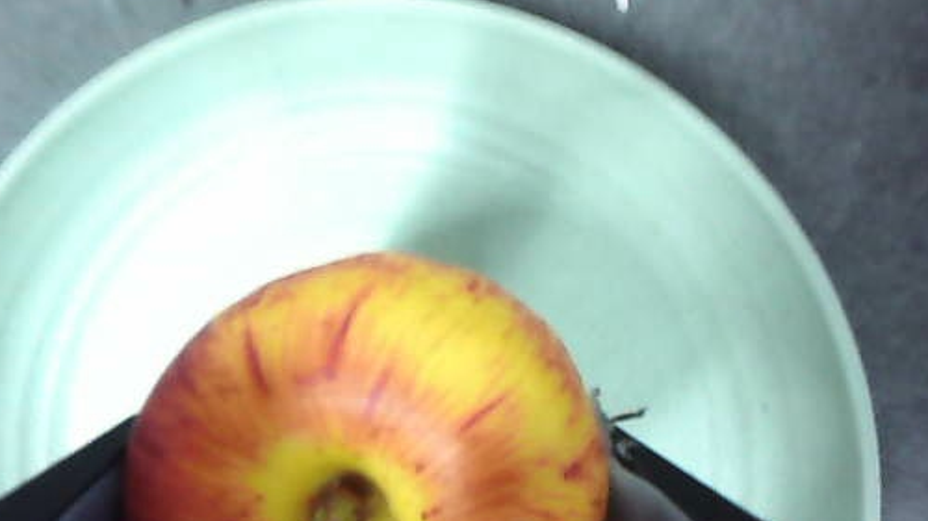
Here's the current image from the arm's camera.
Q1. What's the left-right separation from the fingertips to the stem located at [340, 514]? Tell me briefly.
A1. For the stem located at [340, 514]: 0.004m to the left.

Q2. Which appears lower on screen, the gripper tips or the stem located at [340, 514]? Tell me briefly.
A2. The stem located at [340, 514] is lower in the image.

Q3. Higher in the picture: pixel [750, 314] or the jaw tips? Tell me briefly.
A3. Pixel [750, 314] is higher in the picture.

